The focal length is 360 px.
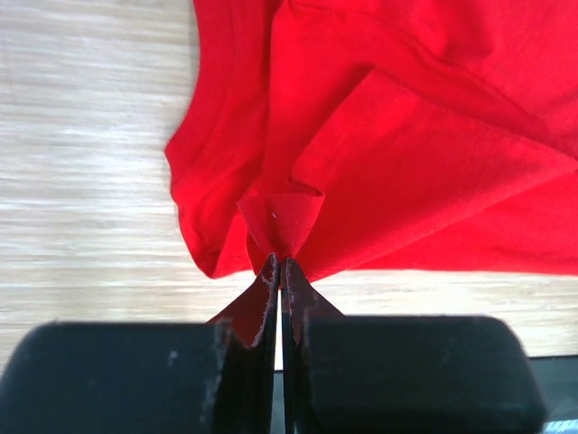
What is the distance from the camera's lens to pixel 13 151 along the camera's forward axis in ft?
0.706

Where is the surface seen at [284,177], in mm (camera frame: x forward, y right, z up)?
(248, -3, 29)

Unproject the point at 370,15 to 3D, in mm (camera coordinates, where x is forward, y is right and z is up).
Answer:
(208, 48, 120)

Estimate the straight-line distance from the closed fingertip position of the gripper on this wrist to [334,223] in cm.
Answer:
12.0

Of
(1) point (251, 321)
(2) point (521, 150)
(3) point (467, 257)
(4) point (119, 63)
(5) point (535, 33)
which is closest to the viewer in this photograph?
(1) point (251, 321)

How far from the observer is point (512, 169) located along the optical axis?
0.267 meters

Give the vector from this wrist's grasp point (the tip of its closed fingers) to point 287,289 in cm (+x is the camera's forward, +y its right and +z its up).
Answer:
(-4.7, 0.3, -0.2)

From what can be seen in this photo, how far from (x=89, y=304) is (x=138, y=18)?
206 mm

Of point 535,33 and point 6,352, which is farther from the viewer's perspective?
point 6,352

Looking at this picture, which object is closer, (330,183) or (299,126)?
(299,126)

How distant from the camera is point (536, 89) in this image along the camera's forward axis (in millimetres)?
247

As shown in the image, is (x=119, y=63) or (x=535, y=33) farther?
(x=535, y=33)

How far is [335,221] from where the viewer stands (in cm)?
26.3

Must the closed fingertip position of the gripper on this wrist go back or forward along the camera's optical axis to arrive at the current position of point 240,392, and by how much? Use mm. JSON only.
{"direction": "back", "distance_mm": 100}

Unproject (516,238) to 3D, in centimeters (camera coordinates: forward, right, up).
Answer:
(30.3, 19.5, -1.7)

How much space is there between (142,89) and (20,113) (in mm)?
73

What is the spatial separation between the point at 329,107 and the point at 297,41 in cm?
4.5

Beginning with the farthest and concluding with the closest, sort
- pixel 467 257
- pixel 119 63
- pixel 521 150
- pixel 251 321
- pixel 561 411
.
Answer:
1. pixel 561 411
2. pixel 467 257
3. pixel 521 150
4. pixel 119 63
5. pixel 251 321

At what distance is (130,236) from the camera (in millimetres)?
251

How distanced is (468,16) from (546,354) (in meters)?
0.358

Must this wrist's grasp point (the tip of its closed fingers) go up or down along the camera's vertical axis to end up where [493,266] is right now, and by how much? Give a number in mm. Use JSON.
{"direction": "down", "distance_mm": 23}

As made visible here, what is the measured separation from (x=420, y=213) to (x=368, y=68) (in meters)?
0.111

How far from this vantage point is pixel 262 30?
0.659 feet

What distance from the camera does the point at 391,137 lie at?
25.1cm

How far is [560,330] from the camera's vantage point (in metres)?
0.362

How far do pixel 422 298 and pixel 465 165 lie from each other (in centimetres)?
12.4

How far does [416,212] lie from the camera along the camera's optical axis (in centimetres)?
26.4
